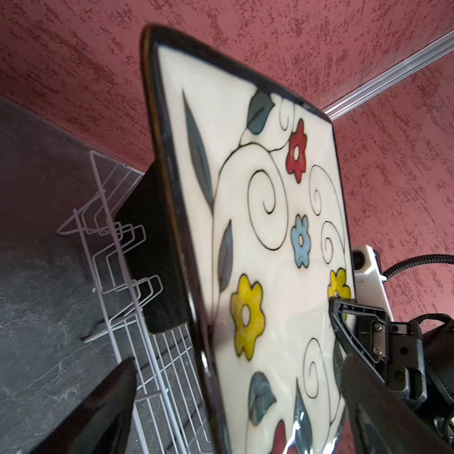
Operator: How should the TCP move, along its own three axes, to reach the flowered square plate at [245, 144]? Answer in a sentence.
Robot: Measured from the fingertips in gripper coordinates, the flowered square plate at [245, 144] lies 0.005 m right, 0.065 m up and 0.065 m forward.
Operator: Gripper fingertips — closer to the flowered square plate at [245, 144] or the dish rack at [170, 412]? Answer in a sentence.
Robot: Given the flowered square plate and the dish rack, the closer one to the gripper is the flowered square plate.
